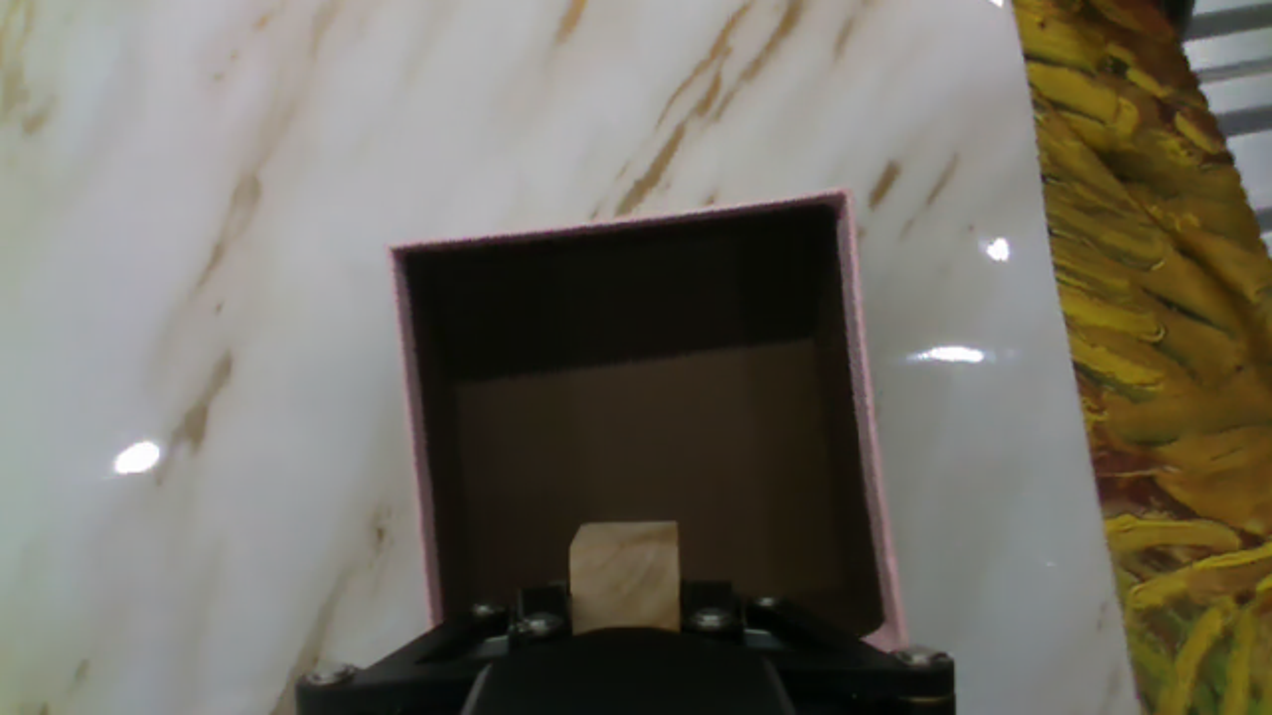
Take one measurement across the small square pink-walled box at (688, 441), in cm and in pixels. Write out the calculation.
Real size ~ 14.5 cm
Endpoints: (418, 474), (871, 419)
Size in the image = sqrt((871 - 418)**2 + (474 - 419)**2) = 456 px
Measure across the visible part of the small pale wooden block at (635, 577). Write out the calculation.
Real size ~ 1.7 cm
Endpoints: (571, 577), (678, 577)
Size in the image = 678 - 571 = 107 px
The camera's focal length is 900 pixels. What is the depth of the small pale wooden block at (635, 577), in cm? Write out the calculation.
Depth = focal length * real size / size in the image = 900 * 1.7 / 107 = 14.3 cm
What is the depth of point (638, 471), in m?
0.342
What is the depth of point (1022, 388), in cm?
34.7
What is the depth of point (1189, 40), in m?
0.353
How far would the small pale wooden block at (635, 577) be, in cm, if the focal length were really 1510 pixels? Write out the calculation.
Depth = focal length * real size / size in the image = 1510 * 1.7 / 107 = 24.0 cm
